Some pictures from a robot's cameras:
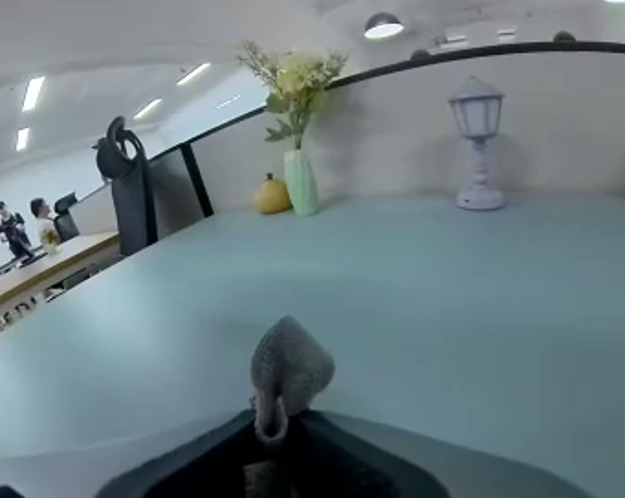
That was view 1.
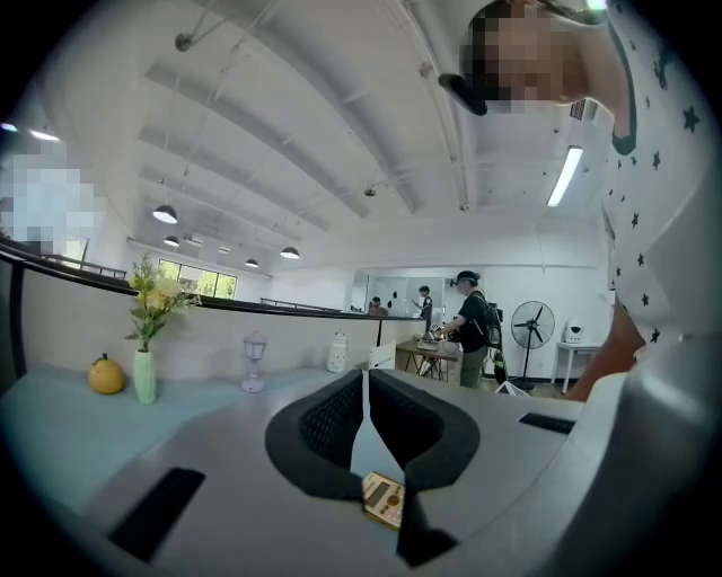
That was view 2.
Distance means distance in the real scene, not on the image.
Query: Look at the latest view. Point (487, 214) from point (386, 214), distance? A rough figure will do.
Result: Looks like 2.06 m.
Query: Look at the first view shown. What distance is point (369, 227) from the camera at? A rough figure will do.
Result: I'd estimate 0.38 m.
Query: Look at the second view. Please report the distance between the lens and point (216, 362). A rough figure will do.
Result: The camera is 0.41 m from point (216, 362).
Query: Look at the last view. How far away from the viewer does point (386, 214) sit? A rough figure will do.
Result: The depth is 3.37 m.
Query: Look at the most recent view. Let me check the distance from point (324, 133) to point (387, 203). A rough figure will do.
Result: That's roughly 1.67 m.
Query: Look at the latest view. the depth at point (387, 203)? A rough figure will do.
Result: It's roughly 3.04 m from the lens.
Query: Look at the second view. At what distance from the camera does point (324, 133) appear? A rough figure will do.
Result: Point (324, 133) sits about 1.78 m away.
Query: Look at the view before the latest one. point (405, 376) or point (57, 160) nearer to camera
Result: It looks like point (405, 376) is nearer.
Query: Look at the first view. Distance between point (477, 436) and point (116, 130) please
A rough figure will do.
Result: roughly 0.95 m
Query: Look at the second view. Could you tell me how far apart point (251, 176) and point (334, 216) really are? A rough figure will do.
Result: About 1.84 m.
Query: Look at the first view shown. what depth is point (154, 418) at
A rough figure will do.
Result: It's roughly 0.14 m from the lens.
